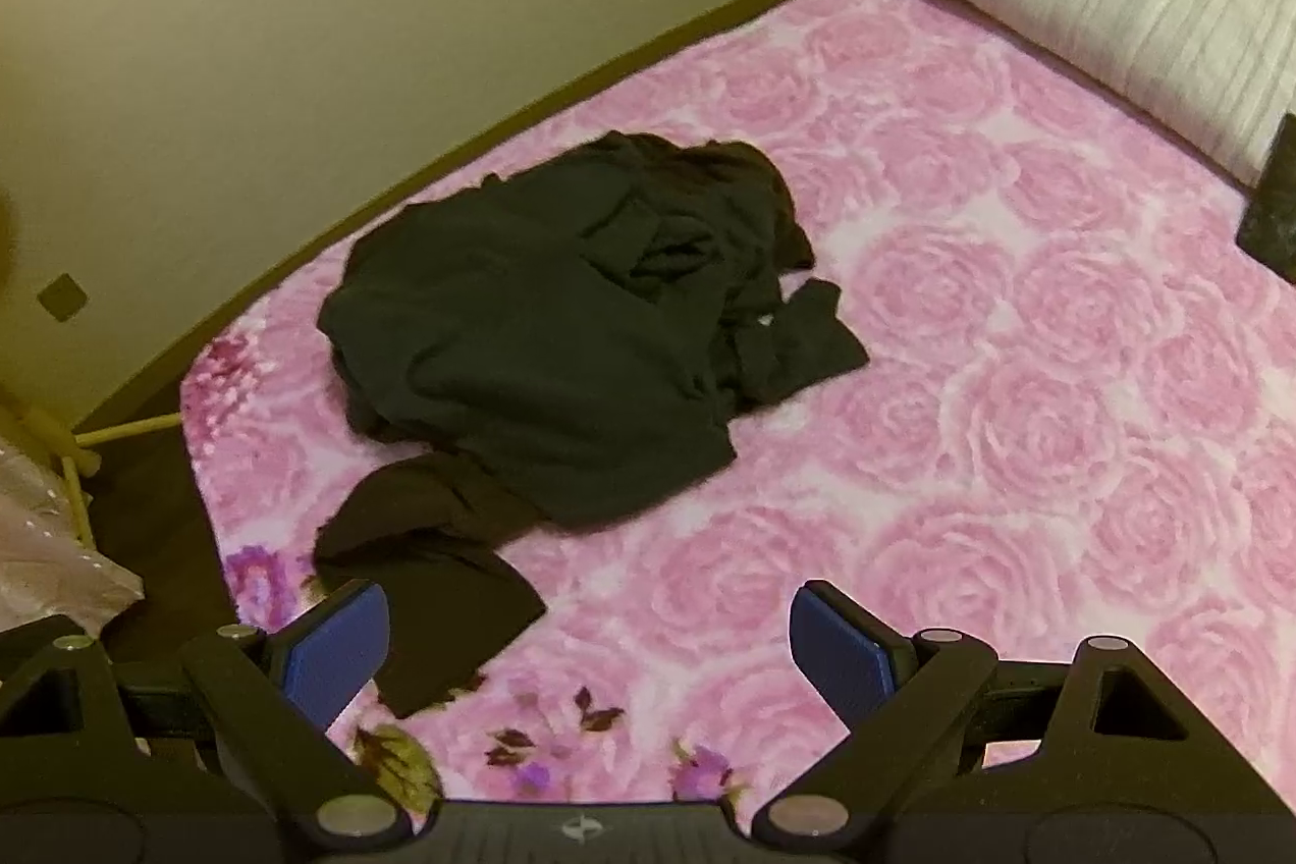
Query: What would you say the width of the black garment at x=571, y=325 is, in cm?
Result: 37.3 centimeters.
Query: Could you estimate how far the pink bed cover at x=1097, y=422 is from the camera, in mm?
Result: 448 millimeters.
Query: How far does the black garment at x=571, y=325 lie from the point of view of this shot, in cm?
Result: 46.9 centimeters.
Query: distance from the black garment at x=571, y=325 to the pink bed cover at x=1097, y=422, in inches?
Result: 14.8 inches.
